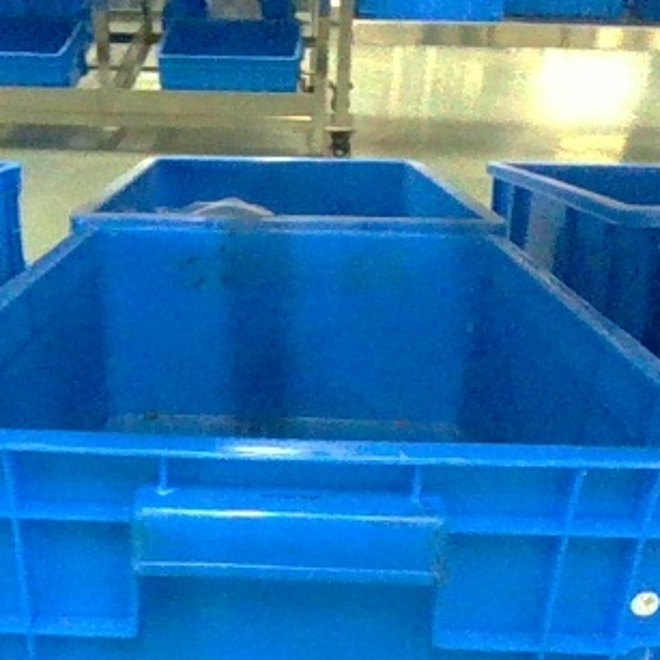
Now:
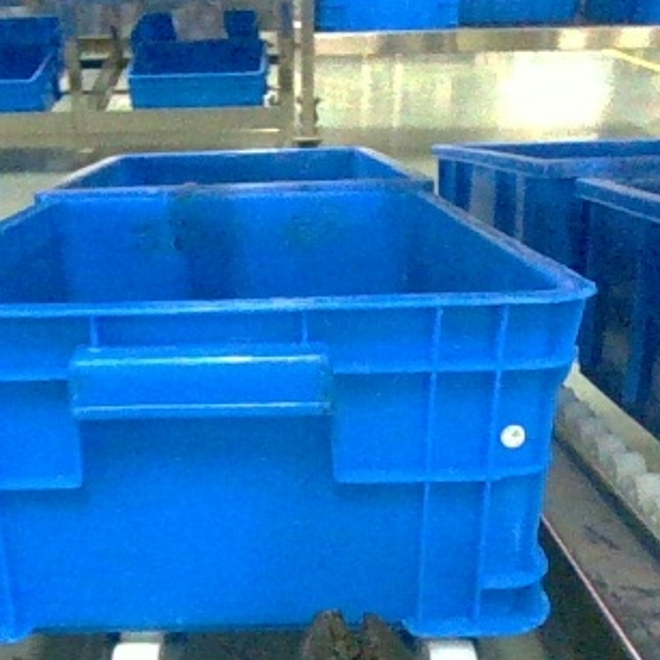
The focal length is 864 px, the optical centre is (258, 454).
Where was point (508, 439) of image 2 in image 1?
[639, 607]
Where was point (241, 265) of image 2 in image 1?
[293, 306]
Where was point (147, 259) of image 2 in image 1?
[190, 294]
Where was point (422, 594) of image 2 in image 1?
out of view
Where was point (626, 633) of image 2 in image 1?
out of view
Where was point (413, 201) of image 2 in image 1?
[489, 250]
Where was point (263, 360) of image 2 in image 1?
[367, 520]
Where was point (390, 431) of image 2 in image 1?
[502, 595]
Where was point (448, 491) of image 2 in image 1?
out of view
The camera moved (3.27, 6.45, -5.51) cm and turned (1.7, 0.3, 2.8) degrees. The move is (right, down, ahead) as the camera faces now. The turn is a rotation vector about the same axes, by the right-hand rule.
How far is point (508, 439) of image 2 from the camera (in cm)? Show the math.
Match in image 1: (639, 607)
Lens distortion: small
Corrected for the turn = (639, 607) rotated by (-1.7, -0.3, -2.8) degrees = (643, 614)
Shift in y = 614 - 439 = 175 px
Pixels from centre = 614 - 454 = 160 px
Depth = (focal length * move down - pixels from centre * move ahead) / shift = (864 * 6.45 - 160 * (-5.51)) / 175 = (5572.8 - (-881.6)) / 175 = 6454.4 / 175 = 36.9 cm
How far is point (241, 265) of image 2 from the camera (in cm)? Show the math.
Match in image 1: (293, 306)
Lens distortion: small
Corrected for the turn = (293, 306) rotated by (-1.7, -0.3, -2.8) degrees = (282, 331)
Shift in y = 331 - 265 = 66 px
Pixels from centre = 331 - 454 = -123 px
Depth = (focal length * move down - pixels from centre * move ahead) / shift = (864 * 6.45 - (-123) * (-5.51)) / 66 = (5572.8 - 677.73) / 66 = 4895.07 / 66 = 74.2 cm
